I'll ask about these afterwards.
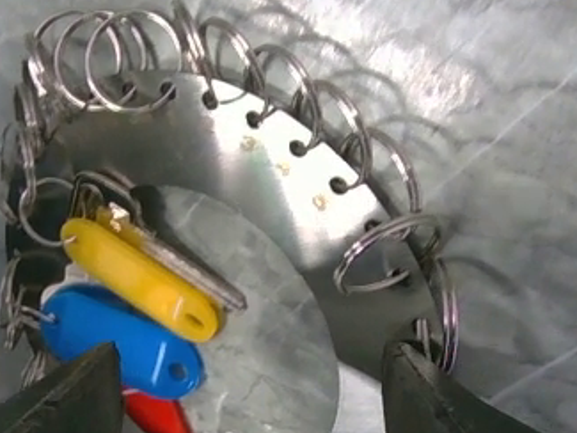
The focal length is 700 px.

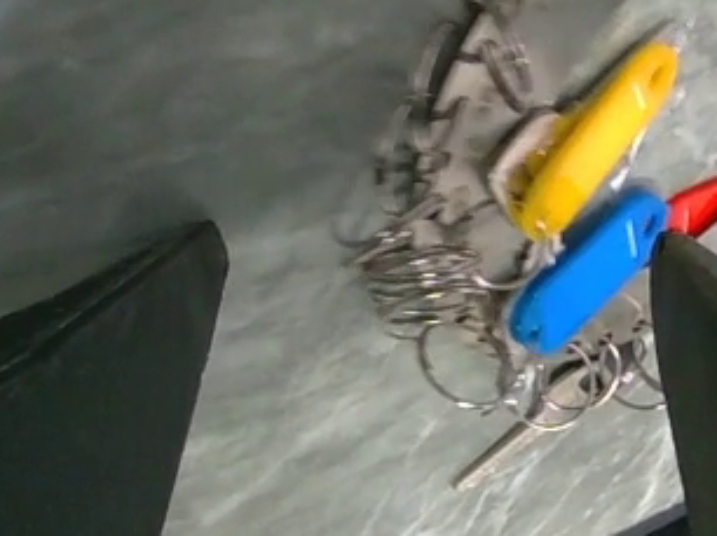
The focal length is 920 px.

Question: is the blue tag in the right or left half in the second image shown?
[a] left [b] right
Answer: b

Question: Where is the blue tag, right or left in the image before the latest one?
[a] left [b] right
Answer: a

